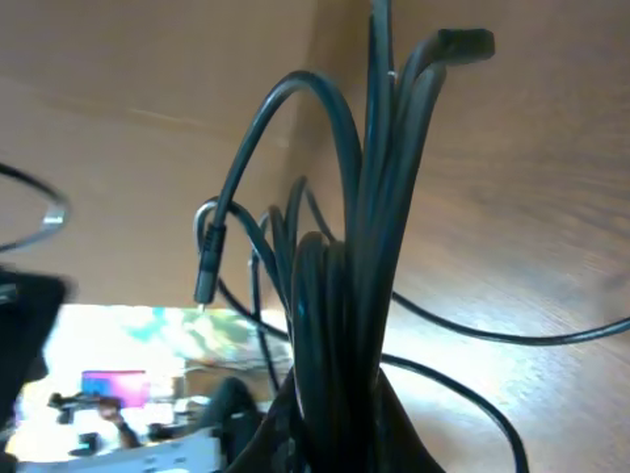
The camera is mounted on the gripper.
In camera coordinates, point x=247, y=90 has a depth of 93 cm.
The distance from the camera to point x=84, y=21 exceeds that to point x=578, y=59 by 52 cm.
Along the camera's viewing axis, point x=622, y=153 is 25 cm out.
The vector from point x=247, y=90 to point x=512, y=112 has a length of 69 cm.
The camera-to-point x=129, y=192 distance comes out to 91 cm.
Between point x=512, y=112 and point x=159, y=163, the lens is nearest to point x=512, y=112.
